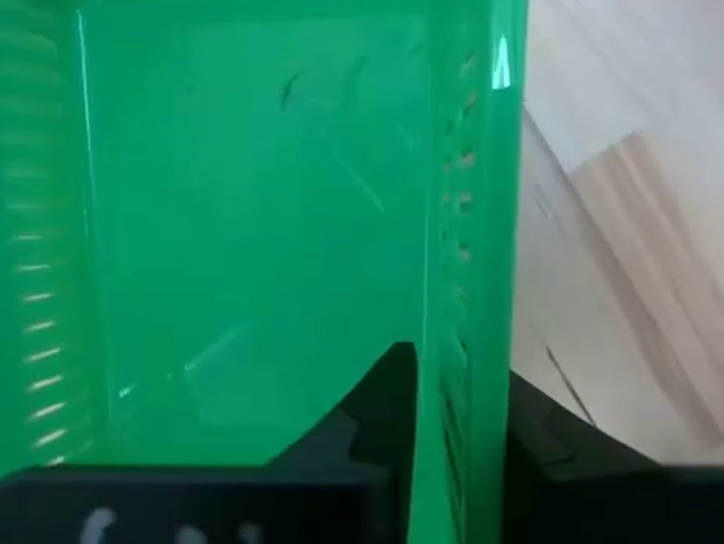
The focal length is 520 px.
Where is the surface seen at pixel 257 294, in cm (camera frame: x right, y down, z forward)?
(-3.4, 0.7, 17.1)

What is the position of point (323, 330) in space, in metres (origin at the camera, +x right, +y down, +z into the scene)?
(-0.012, 0.019, 0.168)

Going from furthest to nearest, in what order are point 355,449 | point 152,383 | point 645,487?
point 152,383 > point 355,449 > point 645,487

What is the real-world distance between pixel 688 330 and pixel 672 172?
48 mm

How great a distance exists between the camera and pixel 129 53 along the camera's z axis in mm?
174

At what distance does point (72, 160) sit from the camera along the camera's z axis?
0.581ft

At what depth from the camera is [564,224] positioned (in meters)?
0.155

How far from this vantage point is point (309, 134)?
0.539 feet

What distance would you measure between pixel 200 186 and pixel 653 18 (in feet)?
0.490

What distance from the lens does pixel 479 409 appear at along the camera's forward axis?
0.071m

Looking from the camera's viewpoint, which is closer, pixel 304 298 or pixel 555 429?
pixel 555 429

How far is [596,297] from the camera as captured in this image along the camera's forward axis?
155 millimetres

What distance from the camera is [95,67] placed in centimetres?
17.7

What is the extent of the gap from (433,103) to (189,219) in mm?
88

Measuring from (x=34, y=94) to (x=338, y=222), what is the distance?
105 millimetres

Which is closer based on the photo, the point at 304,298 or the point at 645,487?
the point at 645,487

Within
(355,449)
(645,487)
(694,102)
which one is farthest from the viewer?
(694,102)

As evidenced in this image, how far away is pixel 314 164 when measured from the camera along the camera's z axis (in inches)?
6.48

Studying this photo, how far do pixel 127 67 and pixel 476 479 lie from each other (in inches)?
6.72

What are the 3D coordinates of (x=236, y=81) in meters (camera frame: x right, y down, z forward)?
(-0.040, -0.061, 0.168)

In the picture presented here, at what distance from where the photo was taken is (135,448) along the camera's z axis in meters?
0.183

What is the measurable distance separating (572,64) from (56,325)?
0.602 ft

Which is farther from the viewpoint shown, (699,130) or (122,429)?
(122,429)
